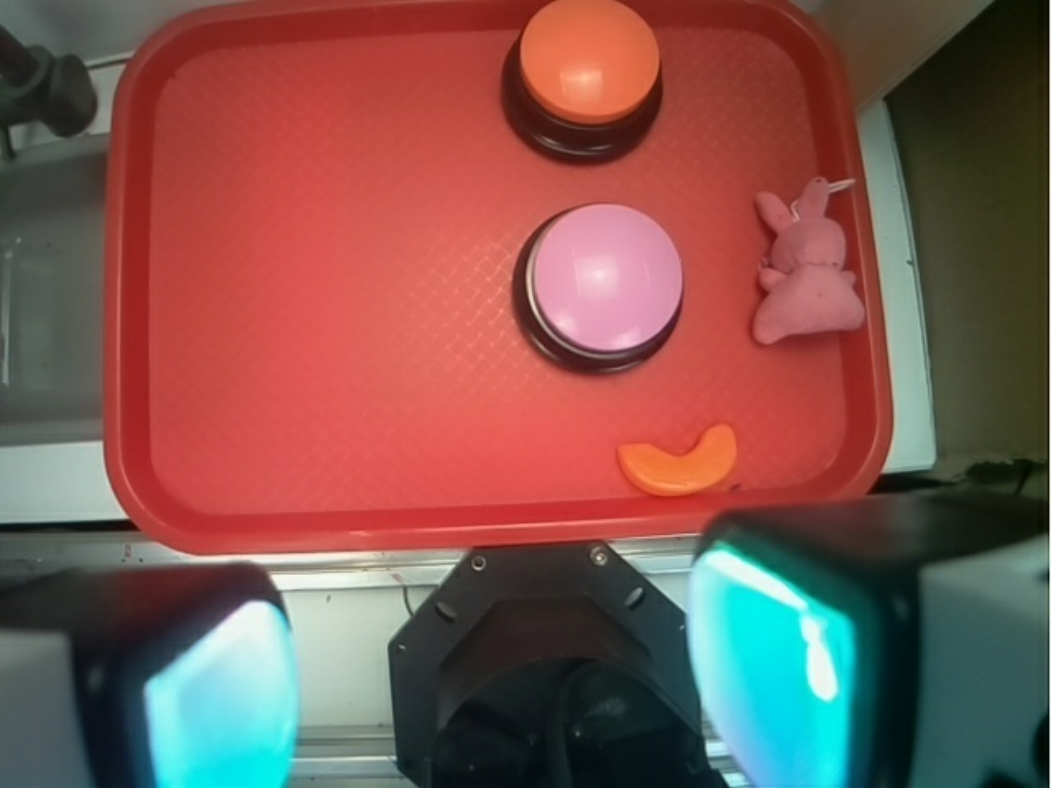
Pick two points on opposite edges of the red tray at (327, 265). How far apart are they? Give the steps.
Actual span ≈ 41.3 cm
Edge pixels: (105, 277), (877, 277)
Span in the image = 877 − 105 = 772 px
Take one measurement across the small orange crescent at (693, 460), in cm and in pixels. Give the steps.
Actual span ≈ 5.9 cm
Edge pixels: (626, 475), (735, 452)
Span in the image = √((735 − 626)² + (475 − 452)²) = 111 px
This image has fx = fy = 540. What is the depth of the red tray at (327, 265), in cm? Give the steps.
Depth = focal length × actual span ÷ span in the image = 540 × 41.3 ÷ 772 = 28.9 cm
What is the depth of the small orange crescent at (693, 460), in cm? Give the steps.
Depth = focal length × actual span ÷ span in the image = 540 × 5.9 ÷ 111 = 28.7 cm
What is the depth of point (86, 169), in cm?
29.7
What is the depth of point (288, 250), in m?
0.294
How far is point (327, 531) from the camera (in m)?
0.272
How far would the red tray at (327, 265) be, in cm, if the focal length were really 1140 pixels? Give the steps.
Depth = focal length × actual span ÷ span in the image = 1140 × 41.3 ÷ 772 = 61.0 cm
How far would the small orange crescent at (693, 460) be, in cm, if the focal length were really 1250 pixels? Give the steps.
Depth = focal length × actual span ÷ span in the image = 1250 × 5.9 ÷ 111 = 66.4 cm
